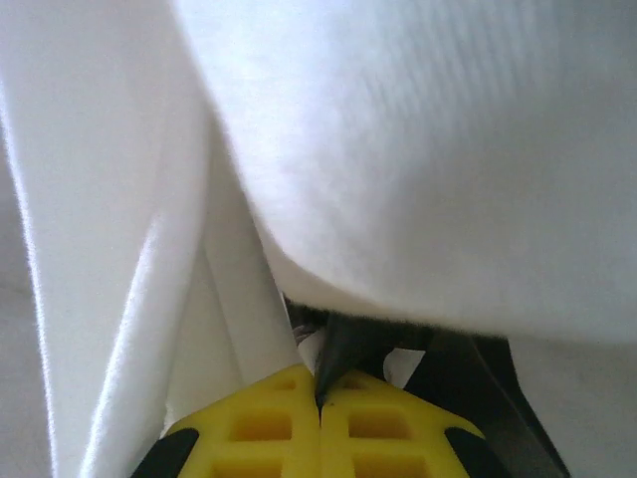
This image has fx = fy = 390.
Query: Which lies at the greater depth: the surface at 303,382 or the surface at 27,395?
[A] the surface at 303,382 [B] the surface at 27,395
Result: B
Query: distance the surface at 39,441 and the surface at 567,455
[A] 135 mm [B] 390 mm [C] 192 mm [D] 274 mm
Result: D
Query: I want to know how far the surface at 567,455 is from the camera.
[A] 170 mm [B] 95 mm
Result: A
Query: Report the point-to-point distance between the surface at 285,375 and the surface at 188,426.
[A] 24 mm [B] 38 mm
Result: A
